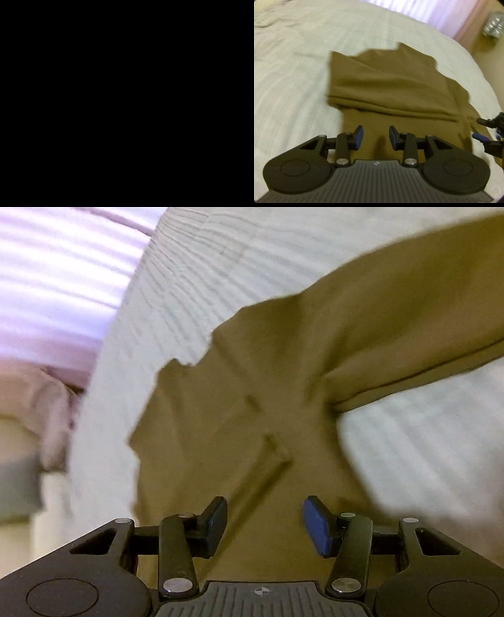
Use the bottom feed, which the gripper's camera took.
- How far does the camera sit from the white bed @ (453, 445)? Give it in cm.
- Somewhere near 13.1cm.
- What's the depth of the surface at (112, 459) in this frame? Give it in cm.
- That's 61.3cm.
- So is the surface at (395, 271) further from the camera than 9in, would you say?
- Nope.
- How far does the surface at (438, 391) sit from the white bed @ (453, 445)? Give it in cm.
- It's about 3.3cm.
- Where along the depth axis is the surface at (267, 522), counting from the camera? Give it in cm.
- The surface at (267, 522) sits about 22.1cm away.
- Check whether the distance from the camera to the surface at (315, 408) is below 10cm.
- Nope.
